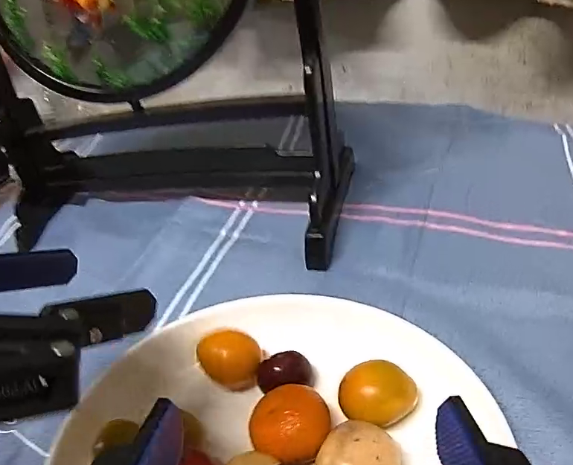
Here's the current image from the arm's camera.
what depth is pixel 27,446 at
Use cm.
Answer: 25.9 centimetres.
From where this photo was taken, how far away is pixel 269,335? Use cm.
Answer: 28.0 centimetres.
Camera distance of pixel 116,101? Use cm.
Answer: 39.3 centimetres.
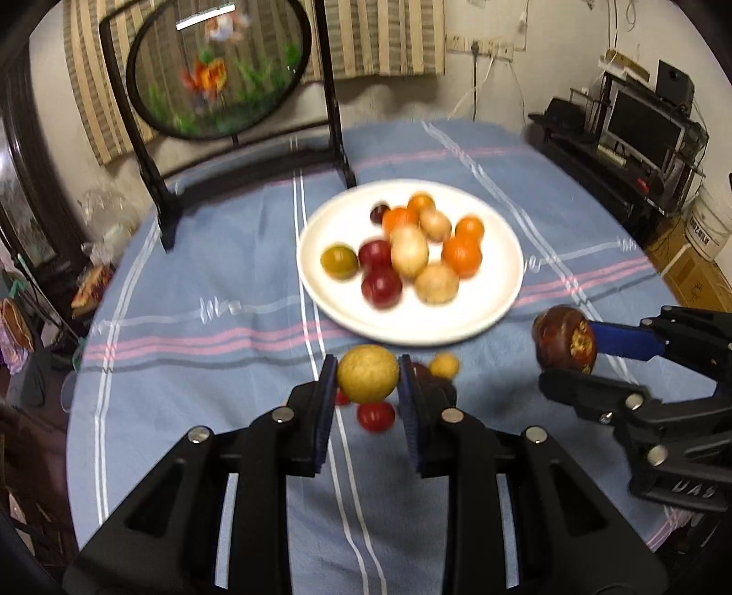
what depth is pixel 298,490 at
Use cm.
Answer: 18.1 centimetres.
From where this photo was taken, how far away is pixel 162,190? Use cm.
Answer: 38.9 centimetres.
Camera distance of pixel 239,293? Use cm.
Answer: 31.5 centimetres.
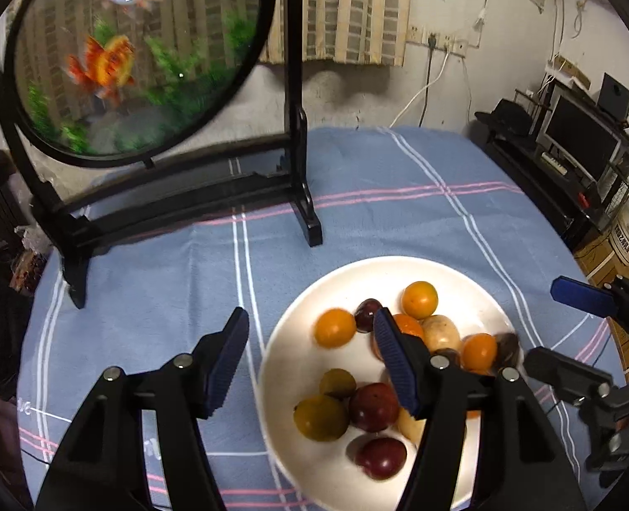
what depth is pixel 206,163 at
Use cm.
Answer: 25.2 centimetres.
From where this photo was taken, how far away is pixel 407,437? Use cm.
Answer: 14.4 centimetres.
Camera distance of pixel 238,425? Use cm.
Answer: 17.9 centimetres.
